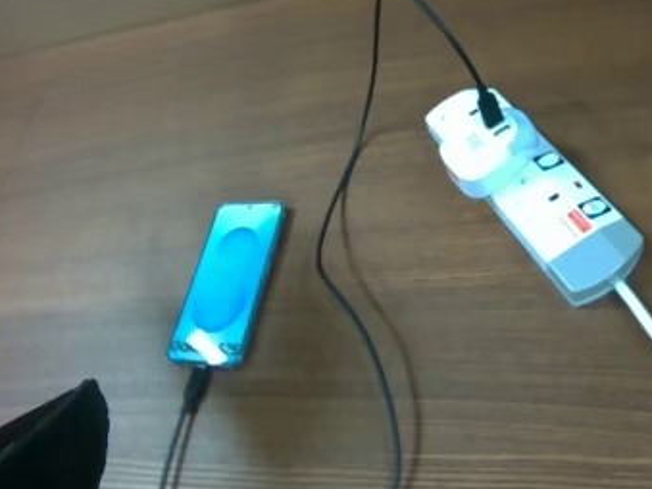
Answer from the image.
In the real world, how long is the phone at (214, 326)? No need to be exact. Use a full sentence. The object referred to as the phone at (214, 326) is roughly 14 centimetres long.
